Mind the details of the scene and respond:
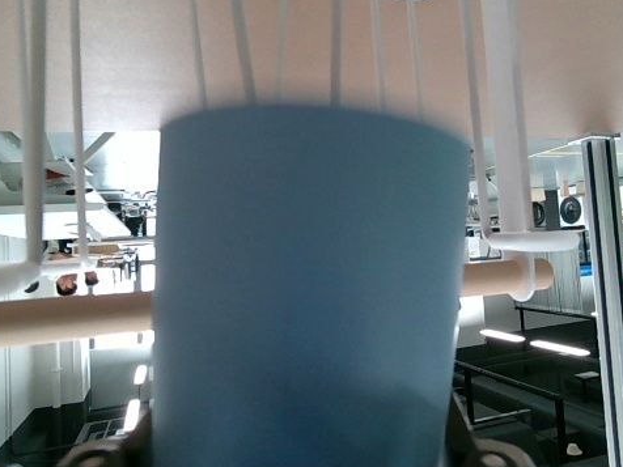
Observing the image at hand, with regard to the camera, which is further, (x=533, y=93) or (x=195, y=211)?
(x=533, y=93)

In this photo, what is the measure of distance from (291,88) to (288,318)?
383mm

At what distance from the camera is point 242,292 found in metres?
0.095

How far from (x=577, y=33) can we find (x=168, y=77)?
325mm

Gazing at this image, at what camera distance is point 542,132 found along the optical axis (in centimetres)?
72.2

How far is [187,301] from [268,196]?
0.091ft

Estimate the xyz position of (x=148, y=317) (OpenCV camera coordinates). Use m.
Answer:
(-0.051, 0.026, 0.163)

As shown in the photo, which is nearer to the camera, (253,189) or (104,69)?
(253,189)

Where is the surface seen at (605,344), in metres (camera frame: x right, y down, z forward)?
(0.462, 0.175, 0.774)

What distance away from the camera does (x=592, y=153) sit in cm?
78.6

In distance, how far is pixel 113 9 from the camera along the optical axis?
0.300 metres

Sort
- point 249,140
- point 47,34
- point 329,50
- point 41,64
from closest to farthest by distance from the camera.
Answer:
1. point 249,140
2. point 41,64
3. point 47,34
4. point 329,50

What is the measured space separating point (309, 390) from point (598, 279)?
0.830 metres

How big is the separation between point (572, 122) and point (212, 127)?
692 millimetres

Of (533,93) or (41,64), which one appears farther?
(533,93)

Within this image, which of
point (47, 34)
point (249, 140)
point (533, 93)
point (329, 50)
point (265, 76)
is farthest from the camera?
point (533, 93)

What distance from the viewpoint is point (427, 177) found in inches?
3.82

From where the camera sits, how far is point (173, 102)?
1.599ft

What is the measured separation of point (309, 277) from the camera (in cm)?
9.3

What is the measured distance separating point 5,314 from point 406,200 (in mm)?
123

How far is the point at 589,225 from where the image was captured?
81.0cm

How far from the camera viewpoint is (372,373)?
9.7 cm

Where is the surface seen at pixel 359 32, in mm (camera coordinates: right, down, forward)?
(33, -138, 341)
